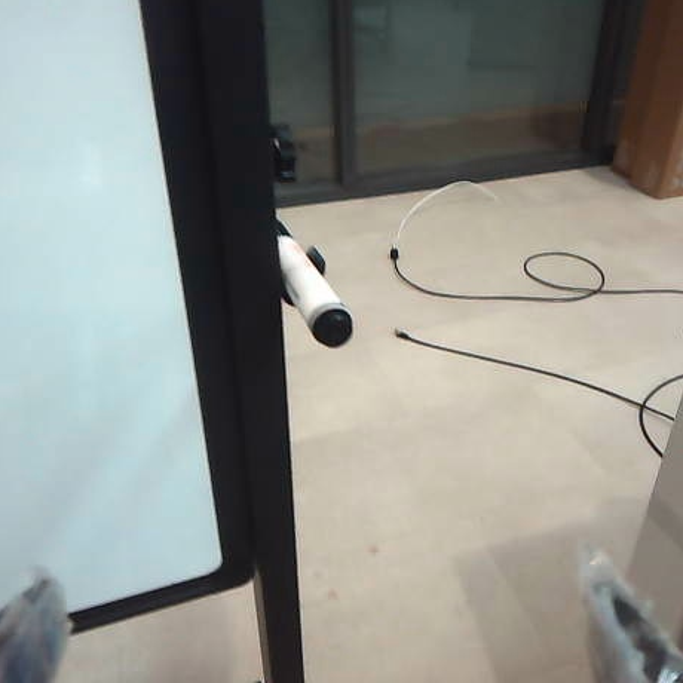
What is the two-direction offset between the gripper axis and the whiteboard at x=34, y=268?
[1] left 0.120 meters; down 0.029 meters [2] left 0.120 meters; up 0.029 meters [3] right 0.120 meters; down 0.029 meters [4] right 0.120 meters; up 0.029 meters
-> 1
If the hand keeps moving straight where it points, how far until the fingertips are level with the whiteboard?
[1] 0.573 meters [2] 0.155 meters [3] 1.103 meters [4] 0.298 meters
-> 2
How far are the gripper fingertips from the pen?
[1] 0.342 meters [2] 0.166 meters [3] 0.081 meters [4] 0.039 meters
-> 2
